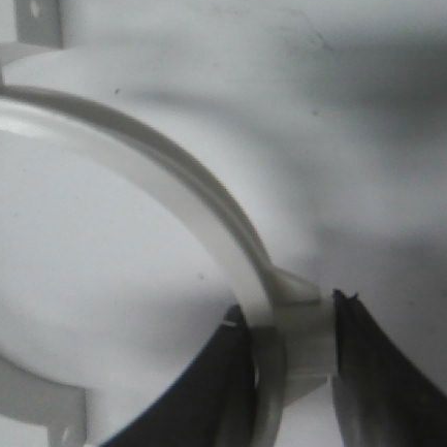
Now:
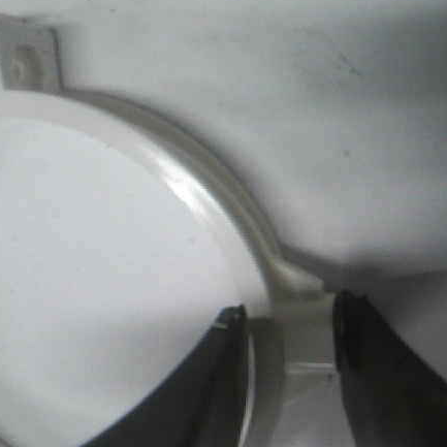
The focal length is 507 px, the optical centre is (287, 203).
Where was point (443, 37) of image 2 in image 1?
[397, 26]
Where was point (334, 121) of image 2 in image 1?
[308, 86]
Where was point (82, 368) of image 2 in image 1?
[76, 282]
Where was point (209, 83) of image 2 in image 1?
[207, 46]
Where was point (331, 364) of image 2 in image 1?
moved
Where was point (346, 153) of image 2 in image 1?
[315, 113]
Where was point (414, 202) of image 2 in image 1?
[366, 157]
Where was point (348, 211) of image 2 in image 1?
[313, 160]
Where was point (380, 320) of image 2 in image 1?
on the gripper
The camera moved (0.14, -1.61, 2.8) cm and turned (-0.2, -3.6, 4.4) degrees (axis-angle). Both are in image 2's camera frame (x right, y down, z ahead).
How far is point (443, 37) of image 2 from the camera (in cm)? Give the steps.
In image 1: (397, 26)
Lens distortion: small
Corrected for the turn = (397, 26) rotated by (0.2, 3.6, -4.4) degrees = (417, 12)
Parallax in x = 417 - 443 = -26 px
Pixels from centre = 417 - 287 = 130 px
Depth = (focal length * move right - pixels from centre * move ahead) / parallax = (507 * 0.14 - 130 * 2.8) / (-26) = (70.98 - 364) / (-26) = -293.02 / (-26) = 11.3 cm
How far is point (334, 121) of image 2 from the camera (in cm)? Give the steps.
In image 1: (308, 86)
Lens distortion: small
Corrected for the turn = (308, 86) rotated by (0.2, 3.6, -4.4) degrees = (331, 81)
Parallax in y = 81 - 121 = -40 px
Pixels from centre = 81 - 203 = -122 px
Depth = (focal length * move down - pixels from centre * move ahead) / parallax = (507 * (-1.61) - (-122) * 2.8) / (-40) = (-816.27 - (-341.6)) / (-40) = -474.67 / (-40) = 11.9 cm
